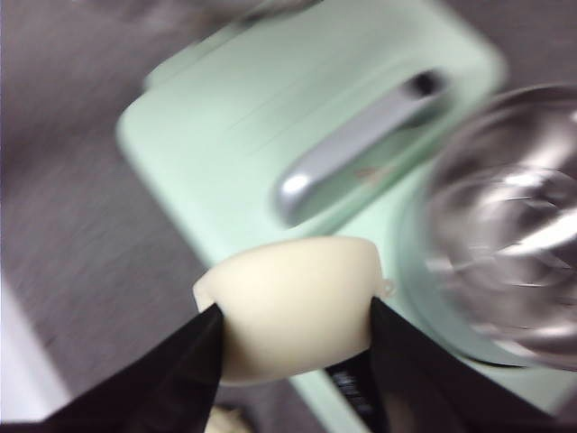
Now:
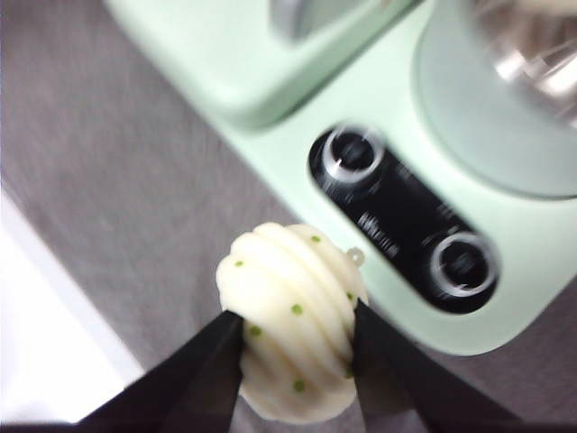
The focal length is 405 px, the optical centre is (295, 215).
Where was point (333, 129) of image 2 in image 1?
hidden
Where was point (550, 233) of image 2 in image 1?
hidden
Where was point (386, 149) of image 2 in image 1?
hidden
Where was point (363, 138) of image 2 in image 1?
hidden
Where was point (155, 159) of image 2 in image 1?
[159, 286]
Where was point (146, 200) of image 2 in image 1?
[148, 325]
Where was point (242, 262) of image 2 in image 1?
out of view
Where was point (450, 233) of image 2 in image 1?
hidden
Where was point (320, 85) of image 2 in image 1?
hidden
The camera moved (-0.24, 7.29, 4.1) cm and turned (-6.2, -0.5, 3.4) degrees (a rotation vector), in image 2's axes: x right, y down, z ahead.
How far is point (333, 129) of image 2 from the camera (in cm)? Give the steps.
In image 1: hidden, so can't triangulate
Estimated depth ≈ 24.0 cm
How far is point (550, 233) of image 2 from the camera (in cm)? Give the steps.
In image 1: hidden, so can't triangulate
Estimated depth ≈ 23.6 cm
